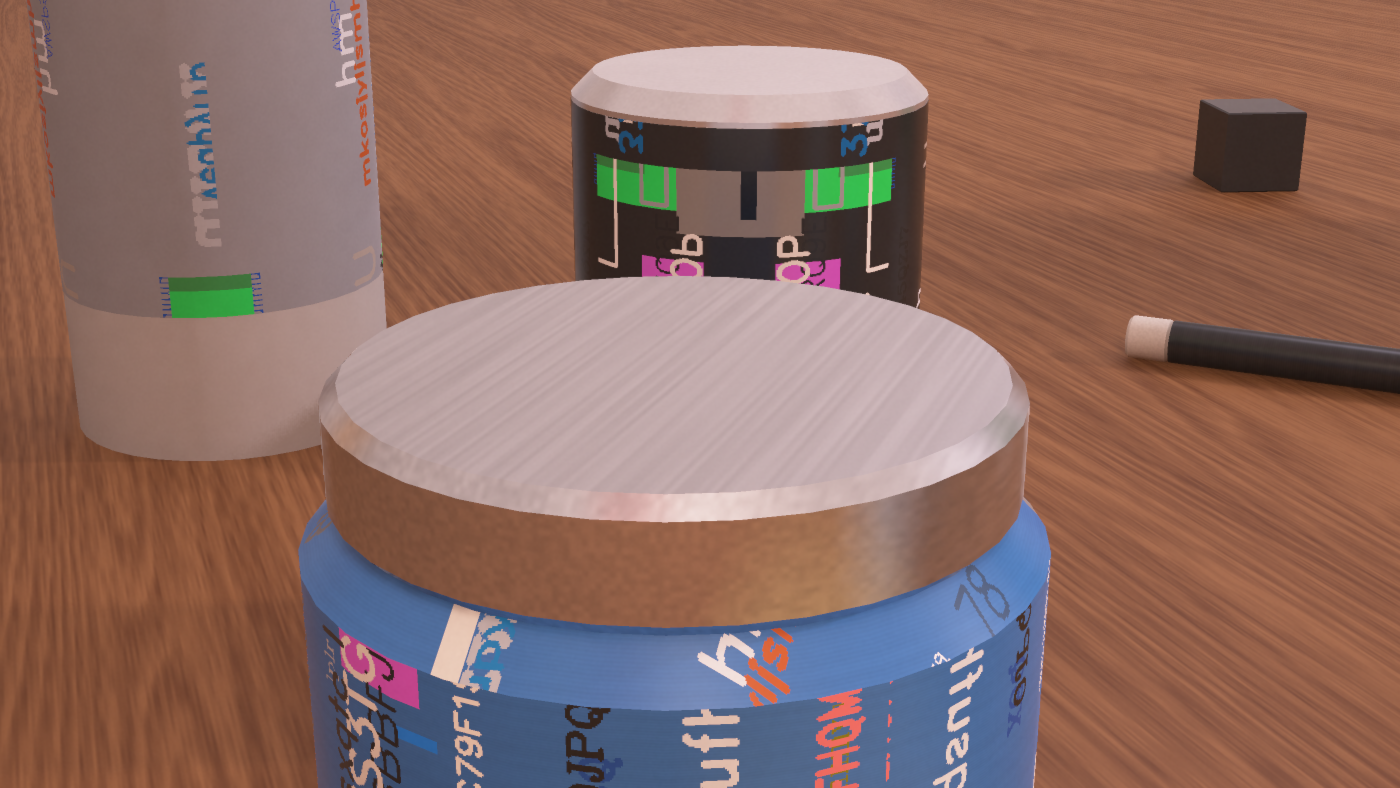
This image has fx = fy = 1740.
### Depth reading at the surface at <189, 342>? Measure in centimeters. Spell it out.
Forty-six centimetres

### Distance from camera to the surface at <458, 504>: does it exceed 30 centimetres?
No

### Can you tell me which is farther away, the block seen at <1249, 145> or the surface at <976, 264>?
The block seen at <1249, 145>

